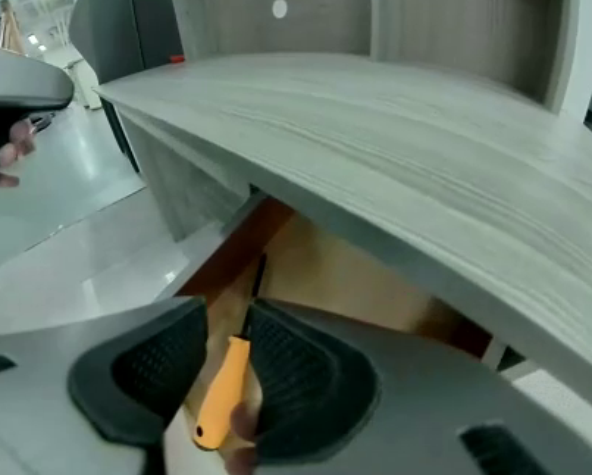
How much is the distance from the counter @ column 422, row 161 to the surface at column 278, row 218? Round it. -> 14 cm.
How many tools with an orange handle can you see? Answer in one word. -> One
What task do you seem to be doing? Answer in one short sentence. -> I seem to be putting a screwdriver into a drawer or taking it out.
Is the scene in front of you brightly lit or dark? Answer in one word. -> Bright
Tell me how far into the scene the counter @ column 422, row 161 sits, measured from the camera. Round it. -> 8 cm.
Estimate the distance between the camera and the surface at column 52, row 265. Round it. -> 56 cm.
